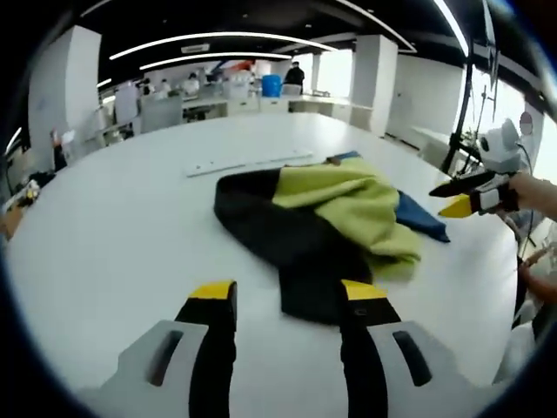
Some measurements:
what depth is the surface at column 144, row 122 at
Roughly is fine. Answer in a sentence.
Answer:
I'd say 119 cm.
what depth is the surface at column 295, row 77 at
Roughly is fine. Answer in a sentence.
Answer:
I'd say 367 cm.
what depth is the surface at column 226, row 300 at
Roughly is fine. Answer in a sentence.
Answer:
I'd say 8 cm.
